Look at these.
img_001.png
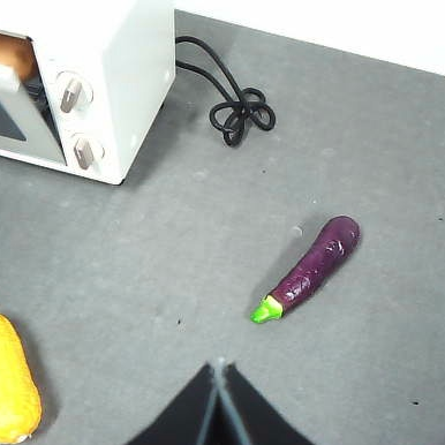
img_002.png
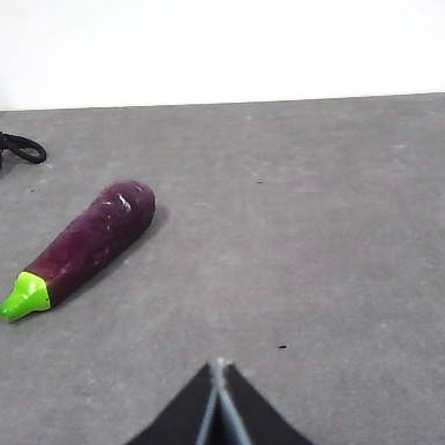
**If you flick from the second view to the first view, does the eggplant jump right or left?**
Right.

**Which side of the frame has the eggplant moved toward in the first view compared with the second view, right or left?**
Right.

